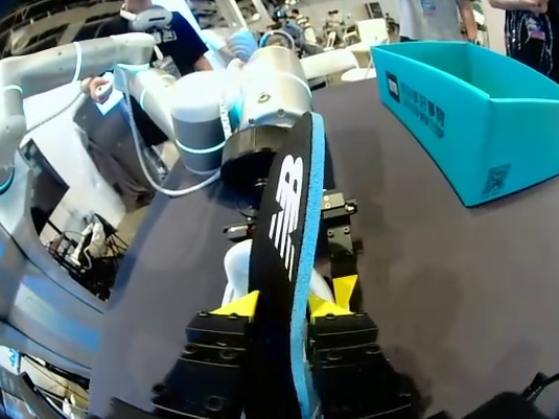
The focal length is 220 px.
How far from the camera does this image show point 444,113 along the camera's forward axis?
0.191m

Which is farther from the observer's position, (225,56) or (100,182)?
(100,182)

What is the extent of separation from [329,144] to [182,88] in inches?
10.74

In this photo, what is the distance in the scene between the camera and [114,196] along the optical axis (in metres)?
2.491

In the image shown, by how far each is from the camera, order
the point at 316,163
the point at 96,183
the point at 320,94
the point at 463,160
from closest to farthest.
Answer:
the point at 316,163
the point at 463,160
the point at 320,94
the point at 96,183

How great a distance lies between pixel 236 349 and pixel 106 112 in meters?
2.285

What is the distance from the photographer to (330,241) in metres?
0.180

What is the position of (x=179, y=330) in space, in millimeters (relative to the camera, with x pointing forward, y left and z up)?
(239, 134, -161)

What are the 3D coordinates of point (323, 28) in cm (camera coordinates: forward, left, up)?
(324.6, -85.8, 363.8)

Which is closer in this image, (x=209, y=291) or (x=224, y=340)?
(x=224, y=340)

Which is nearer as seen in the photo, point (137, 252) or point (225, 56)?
point (137, 252)

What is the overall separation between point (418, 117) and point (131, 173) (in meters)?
2.768

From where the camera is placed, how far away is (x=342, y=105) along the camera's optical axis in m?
0.496

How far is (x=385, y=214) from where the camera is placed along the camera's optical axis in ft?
0.804

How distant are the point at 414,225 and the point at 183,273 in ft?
1.077

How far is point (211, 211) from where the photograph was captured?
1.278 feet

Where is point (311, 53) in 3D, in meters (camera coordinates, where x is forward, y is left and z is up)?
(2.630, -0.466, 2.300)

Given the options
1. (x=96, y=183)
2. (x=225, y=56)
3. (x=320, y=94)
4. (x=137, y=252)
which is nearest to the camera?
(x=137, y=252)

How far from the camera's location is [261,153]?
0.495 feet

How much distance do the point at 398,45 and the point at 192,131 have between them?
467 millimetres

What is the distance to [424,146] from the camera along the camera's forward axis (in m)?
0.284

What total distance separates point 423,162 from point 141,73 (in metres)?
0.609

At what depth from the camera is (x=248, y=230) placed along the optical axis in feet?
0.704
